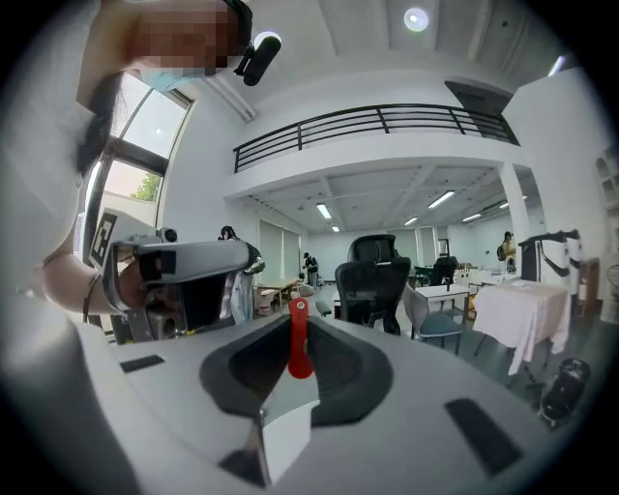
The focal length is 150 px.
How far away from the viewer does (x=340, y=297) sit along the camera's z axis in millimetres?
836

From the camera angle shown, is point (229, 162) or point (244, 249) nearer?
point (244, 249)

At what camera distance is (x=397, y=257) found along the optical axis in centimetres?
77.8

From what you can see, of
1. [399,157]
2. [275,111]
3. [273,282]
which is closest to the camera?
[399,157]

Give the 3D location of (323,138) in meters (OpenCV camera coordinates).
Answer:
(0.352, -1.803, 2.091)

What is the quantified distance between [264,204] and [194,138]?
2196 mm

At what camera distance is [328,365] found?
0.246 ft

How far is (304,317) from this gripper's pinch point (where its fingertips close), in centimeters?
1.1

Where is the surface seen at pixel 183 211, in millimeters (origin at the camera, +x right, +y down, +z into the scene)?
(-1814, -553, 1844)

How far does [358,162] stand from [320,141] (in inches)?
32.83

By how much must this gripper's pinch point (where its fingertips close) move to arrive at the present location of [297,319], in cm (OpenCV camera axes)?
(0.3, -0.1, -0.7)

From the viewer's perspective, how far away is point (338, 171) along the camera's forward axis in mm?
2033

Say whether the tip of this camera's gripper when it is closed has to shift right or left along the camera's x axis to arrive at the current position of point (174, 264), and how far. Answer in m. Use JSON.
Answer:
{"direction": "left", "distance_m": 0.098}

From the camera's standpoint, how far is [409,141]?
149.2cm

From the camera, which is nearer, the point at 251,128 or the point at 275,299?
the point at 251,128

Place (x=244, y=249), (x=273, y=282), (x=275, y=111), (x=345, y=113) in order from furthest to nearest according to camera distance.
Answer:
1. (x=273, y=282)
2. (x=275, y=111)
3. (x=345, y=113)
4. (x=244, y=249)

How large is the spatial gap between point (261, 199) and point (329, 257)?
3.026 metres

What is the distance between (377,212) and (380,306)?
4163 mm

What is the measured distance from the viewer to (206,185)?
7.192 ft

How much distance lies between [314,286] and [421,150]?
14.771 feet

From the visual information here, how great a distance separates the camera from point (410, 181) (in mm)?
2432

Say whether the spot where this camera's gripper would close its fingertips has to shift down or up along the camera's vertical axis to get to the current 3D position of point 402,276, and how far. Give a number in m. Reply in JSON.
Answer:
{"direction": "down", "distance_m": 0.126}

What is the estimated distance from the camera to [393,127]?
67.66 inches

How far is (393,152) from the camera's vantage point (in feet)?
5.207

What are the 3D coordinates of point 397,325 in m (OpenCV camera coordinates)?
(0.676, 0.551, 0.856)

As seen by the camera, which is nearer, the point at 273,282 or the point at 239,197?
the point at 239,197

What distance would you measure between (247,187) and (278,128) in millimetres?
1425
